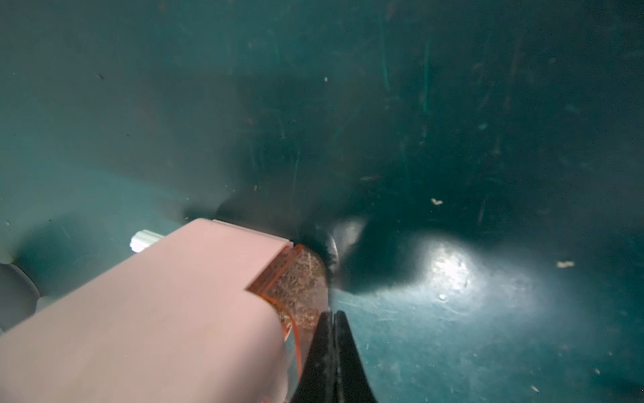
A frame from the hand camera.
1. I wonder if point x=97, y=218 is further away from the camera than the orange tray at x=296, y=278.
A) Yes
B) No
A
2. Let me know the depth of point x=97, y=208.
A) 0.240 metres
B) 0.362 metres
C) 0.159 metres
C
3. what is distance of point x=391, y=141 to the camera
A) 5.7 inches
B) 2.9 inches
B
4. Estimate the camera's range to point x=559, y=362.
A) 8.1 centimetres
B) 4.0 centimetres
A
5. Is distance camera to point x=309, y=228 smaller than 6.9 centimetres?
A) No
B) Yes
A
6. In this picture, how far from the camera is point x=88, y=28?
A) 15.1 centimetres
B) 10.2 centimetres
B
